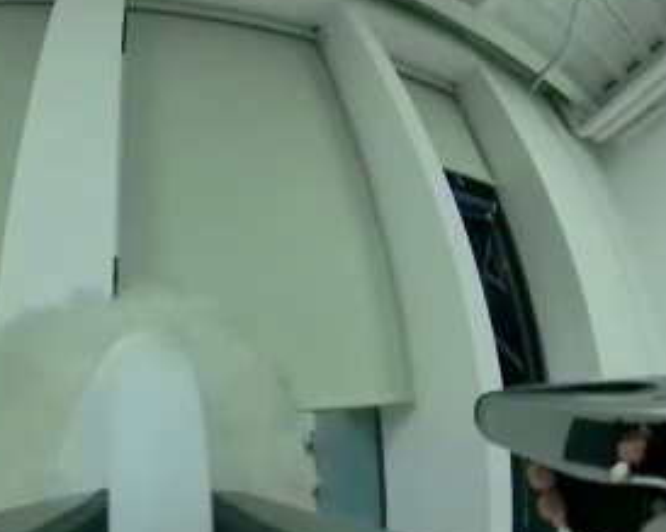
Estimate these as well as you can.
Tell me the distance between the camera and the point at 142,61.
97.9 cm
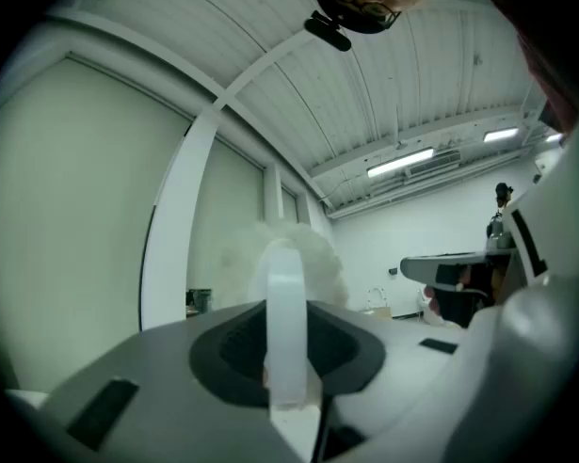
Tell me the distance between the camera and the point at 395,237.
266.4 cm
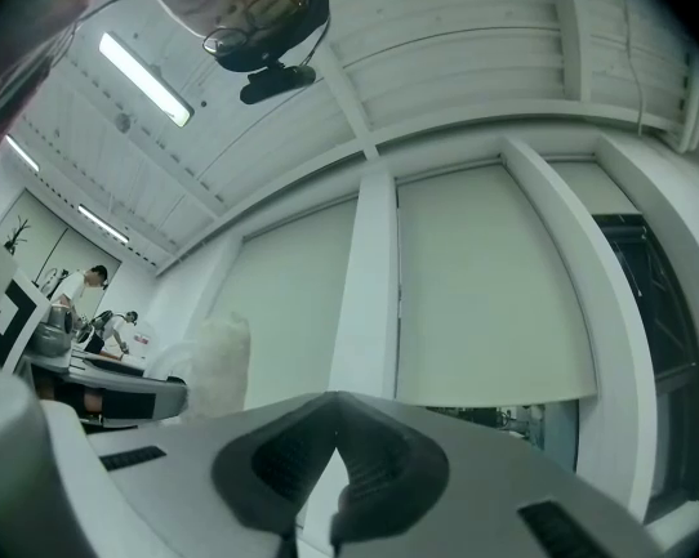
Tell me the distance between the camera and the point at 435,347.
69.0 cm
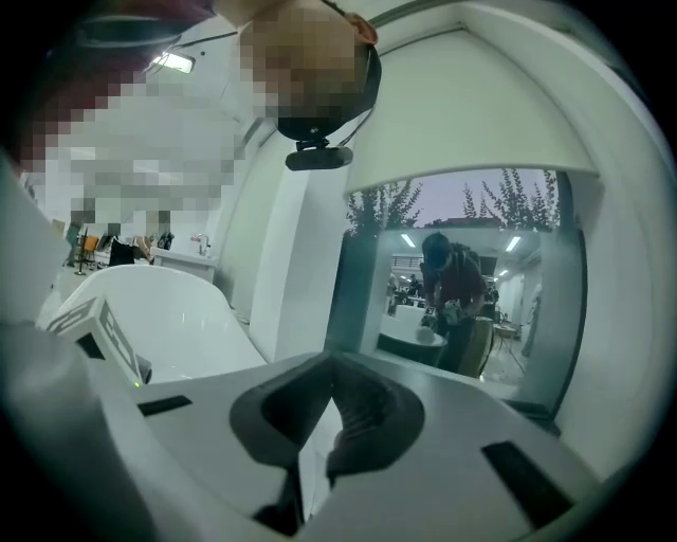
Tell me the distance between the camera and the point at 194,268.
91.5 cm
